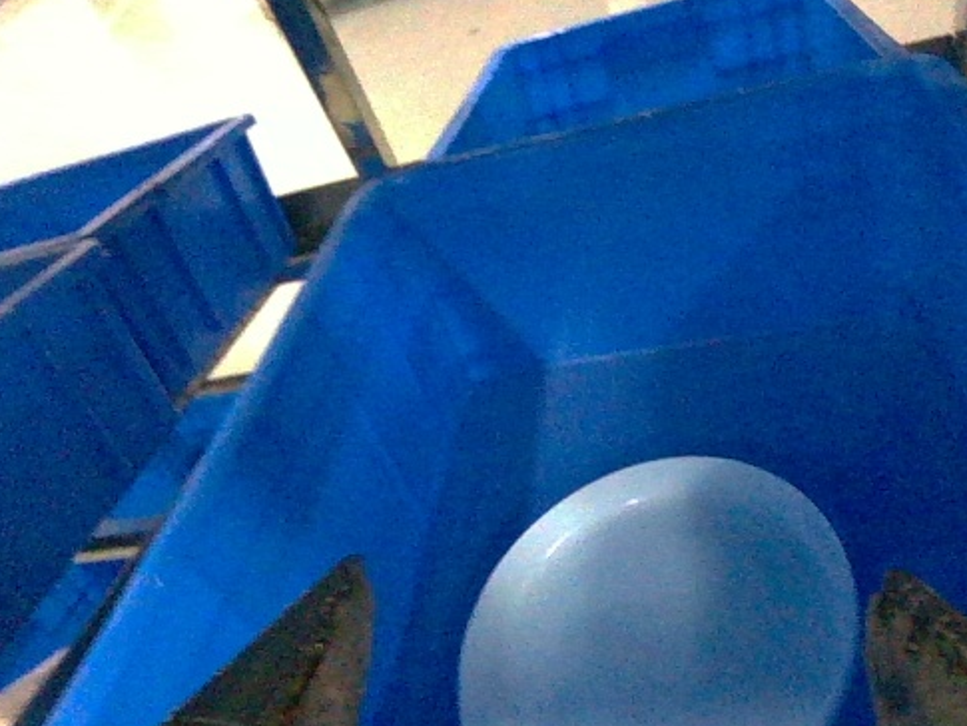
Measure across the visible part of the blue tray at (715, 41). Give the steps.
Real size ≈ 33.3 cm
Edge pixels: (467, 98), (856, 9)
Apparent size = sqrt((856 - 467)^2 + (98 - 9)^2) = 399 px
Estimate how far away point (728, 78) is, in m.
0.85
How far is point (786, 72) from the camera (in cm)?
82.9
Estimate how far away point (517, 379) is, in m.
0.57
